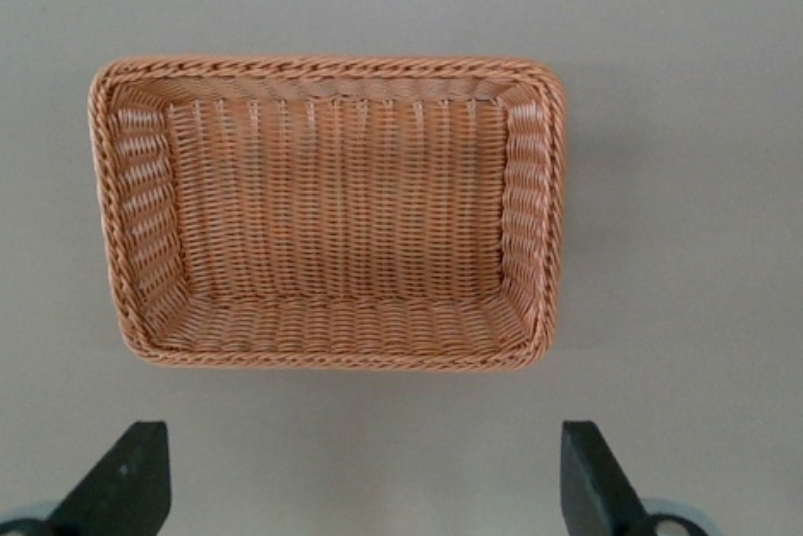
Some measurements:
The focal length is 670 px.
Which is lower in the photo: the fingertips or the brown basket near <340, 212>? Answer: the fingertips
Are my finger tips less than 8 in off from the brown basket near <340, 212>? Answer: no
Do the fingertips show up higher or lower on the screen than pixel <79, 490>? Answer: higher
